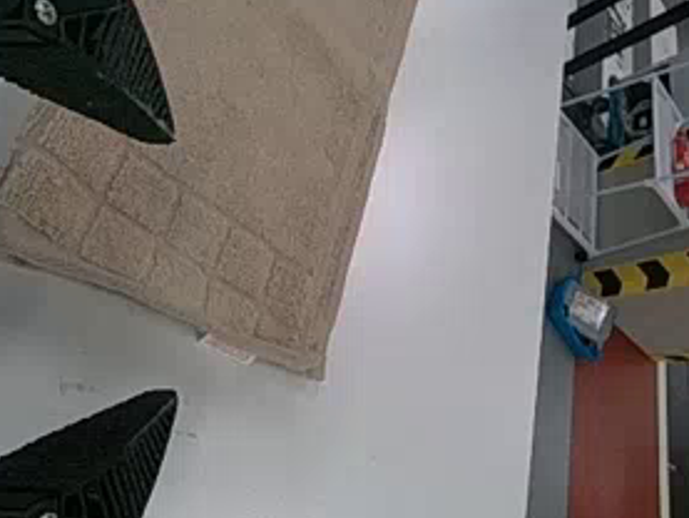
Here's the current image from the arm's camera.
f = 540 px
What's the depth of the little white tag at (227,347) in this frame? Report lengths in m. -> Close to 0.266 meters.
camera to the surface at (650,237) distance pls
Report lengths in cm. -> It's roughly 205.6 centimeters from the lens.
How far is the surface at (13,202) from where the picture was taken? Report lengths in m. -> 0.217 meters, roughly.
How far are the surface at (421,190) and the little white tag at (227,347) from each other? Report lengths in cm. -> The distance is about 19.2 centimeters.
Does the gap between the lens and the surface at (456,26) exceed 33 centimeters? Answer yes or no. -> yes
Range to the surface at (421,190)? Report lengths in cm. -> It's about 39.1 centimeters away.
